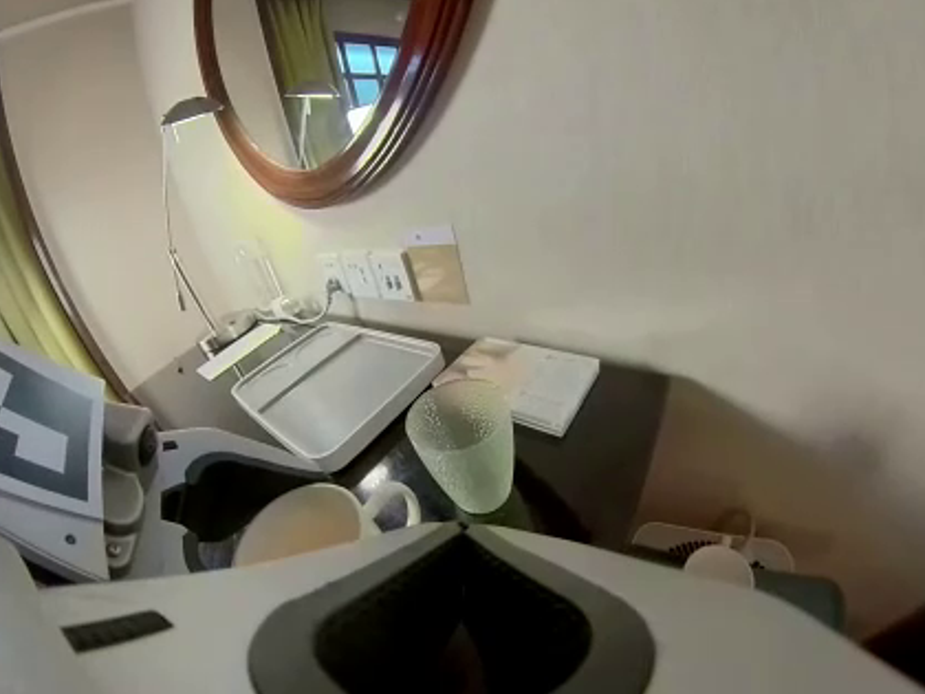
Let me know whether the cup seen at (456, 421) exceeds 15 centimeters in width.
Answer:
Nope
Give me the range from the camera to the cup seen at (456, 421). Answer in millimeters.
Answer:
Roughly 276 millimeters
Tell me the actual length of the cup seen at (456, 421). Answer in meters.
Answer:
Roughly 0.111 meters
